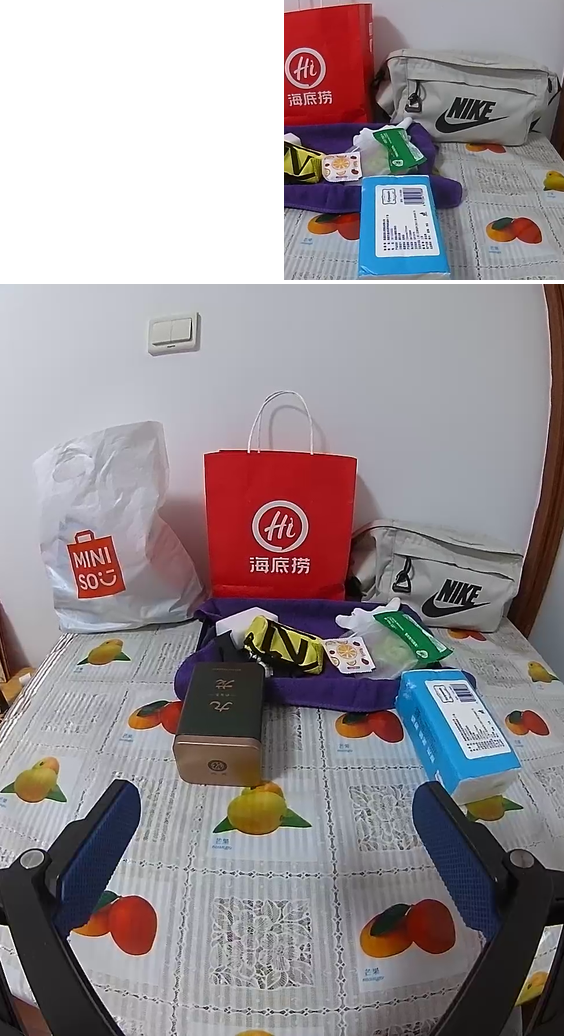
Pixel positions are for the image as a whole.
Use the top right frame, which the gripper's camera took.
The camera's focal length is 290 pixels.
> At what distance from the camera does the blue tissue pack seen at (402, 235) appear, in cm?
Its depth is about 29.1 cm.
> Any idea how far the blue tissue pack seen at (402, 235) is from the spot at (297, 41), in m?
That's roughly 0.426 m.
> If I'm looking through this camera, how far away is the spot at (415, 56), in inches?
Around 21.9 in.
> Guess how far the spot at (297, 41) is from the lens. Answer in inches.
20.0 in from the camera.
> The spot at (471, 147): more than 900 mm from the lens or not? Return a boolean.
False
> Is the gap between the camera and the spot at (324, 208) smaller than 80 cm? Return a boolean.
True
